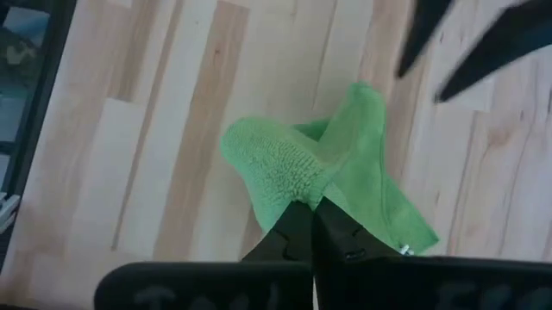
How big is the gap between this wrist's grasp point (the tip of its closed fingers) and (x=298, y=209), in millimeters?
21

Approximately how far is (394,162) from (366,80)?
0.335 ft

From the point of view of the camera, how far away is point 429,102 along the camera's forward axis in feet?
1.11

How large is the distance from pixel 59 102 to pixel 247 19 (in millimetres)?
220

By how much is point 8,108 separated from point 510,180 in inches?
22.66

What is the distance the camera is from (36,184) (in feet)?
0.94

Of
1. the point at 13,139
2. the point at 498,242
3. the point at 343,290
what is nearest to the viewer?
the point at 343,290

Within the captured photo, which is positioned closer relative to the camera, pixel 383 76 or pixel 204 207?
pixel 204 207

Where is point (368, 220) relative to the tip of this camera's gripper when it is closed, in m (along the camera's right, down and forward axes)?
(0.091, 0.052, 0.200)

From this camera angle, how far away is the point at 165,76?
30.4 cm

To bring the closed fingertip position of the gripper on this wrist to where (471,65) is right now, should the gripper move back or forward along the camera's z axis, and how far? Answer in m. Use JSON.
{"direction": "forward", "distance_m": 0.080}

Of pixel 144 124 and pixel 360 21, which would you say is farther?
pixel 360 21

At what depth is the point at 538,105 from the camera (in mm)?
353

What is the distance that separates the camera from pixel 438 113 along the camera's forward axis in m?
0.34

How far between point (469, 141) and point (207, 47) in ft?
1.09

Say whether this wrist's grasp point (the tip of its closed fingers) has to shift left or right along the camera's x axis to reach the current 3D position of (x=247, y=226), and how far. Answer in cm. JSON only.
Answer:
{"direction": "left", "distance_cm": 4.3}

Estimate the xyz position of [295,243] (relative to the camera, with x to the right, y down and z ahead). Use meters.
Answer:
(0.004, 0.021, 0.067)

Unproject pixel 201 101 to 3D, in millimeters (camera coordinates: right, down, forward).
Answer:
(-83, -62, 307)

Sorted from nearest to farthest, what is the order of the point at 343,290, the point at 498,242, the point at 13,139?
the point at 343,290 → the point at 13,139 → the point at 498,242

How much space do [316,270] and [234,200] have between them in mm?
233

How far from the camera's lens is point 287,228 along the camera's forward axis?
0.244 feet

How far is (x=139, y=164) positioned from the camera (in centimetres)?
29.8

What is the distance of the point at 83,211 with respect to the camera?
291 mm

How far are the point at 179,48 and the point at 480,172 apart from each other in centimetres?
38.6

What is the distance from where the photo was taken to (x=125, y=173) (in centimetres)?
29.6

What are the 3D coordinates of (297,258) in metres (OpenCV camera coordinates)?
(0.005, 0.022, 0.061)

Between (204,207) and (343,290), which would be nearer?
(343,290)
